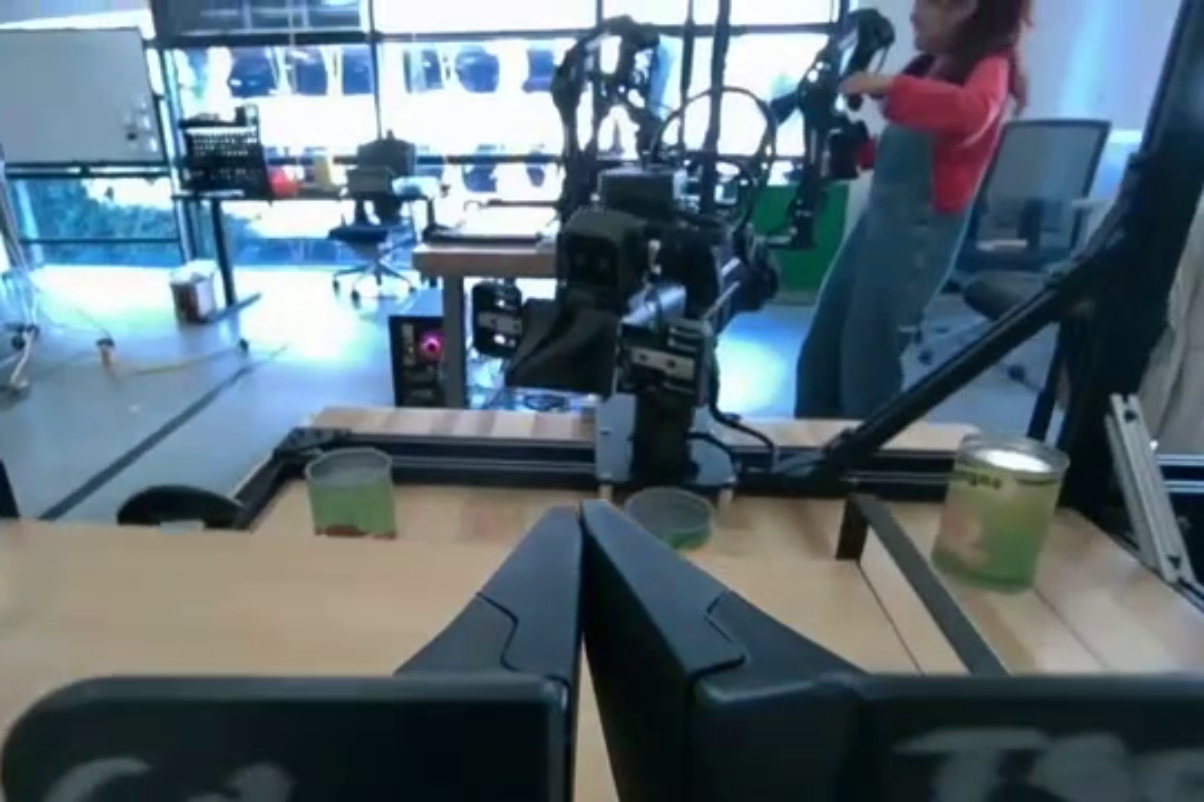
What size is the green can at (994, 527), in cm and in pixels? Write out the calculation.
True size ≈ 10.6 cm
Opposite edges: (980, 583), (1017, 439)
Apparent size = √((1017 − 980)² + (583 − 439)²) = 149 px
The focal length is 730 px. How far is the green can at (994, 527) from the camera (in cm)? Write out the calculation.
Depth = focal length × true size / apparent size = 730 × 10.6 / 149 = 51.9 cm
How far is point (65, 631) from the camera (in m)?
0.269
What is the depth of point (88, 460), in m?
2.374
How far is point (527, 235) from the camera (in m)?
1.812
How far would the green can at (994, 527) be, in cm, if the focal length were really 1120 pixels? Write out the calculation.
Depth = focal length × true size / apparent size = 1120 × 10.6 / 149 = 79.7 cm
